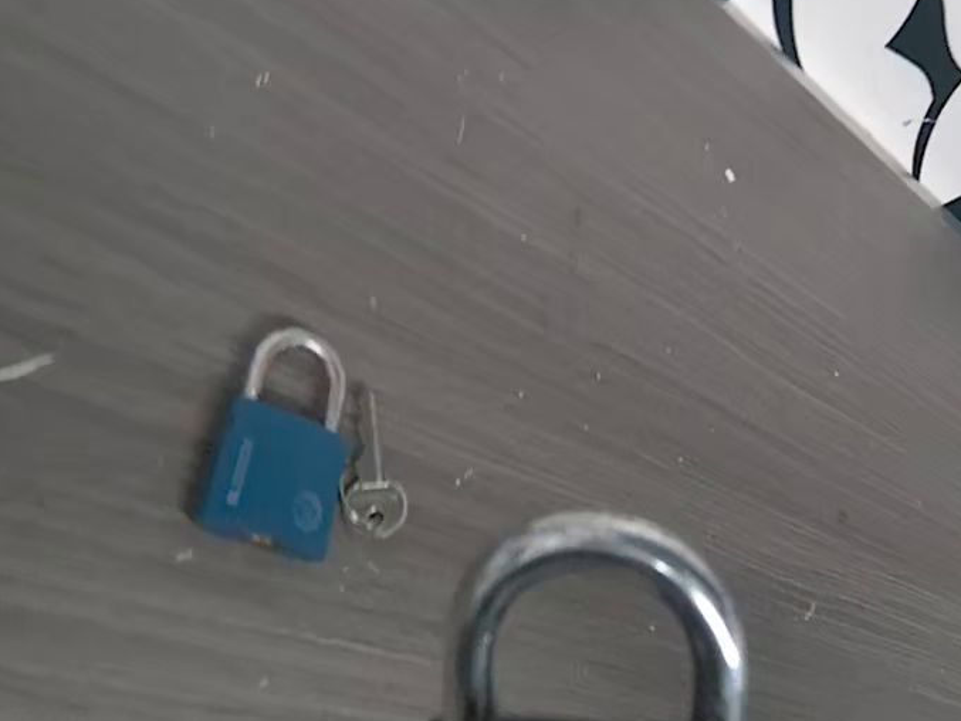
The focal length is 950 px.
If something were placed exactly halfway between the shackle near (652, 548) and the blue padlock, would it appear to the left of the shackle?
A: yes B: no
A
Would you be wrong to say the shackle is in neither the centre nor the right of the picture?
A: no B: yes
B
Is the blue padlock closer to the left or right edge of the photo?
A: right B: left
B
